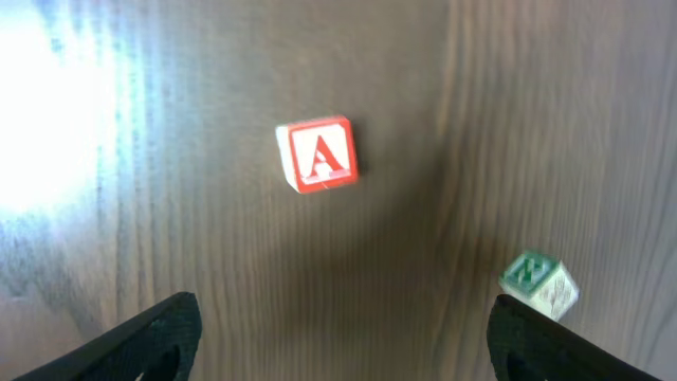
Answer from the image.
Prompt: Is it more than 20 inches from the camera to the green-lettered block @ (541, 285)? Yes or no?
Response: no

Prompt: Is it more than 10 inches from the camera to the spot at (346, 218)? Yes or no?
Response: no

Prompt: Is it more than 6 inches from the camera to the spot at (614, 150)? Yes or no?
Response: yes

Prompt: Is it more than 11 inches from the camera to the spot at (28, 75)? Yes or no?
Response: no

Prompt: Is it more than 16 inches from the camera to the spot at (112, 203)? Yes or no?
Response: no

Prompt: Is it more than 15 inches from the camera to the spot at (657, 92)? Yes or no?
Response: no

